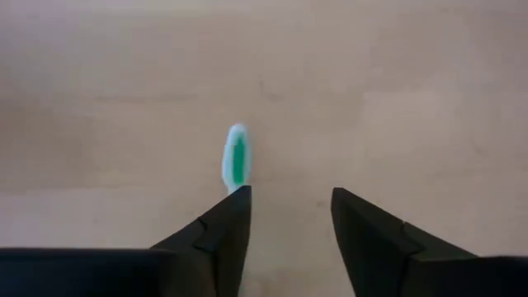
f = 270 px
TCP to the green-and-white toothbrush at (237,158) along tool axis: 3.8 cm
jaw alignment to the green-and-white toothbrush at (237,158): Left 2.6 cm, then up 0.2 cm
